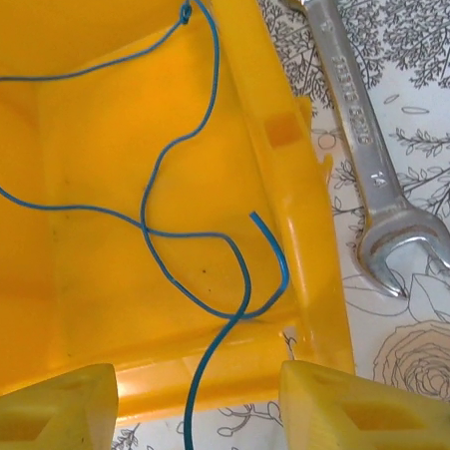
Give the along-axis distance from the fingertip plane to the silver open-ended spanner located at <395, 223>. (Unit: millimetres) Approximately 53 millimetres.
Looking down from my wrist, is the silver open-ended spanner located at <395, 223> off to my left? No
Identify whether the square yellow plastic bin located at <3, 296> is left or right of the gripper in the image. Looks like left.
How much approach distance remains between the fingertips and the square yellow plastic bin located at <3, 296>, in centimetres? About 5 centimetres, forward only.
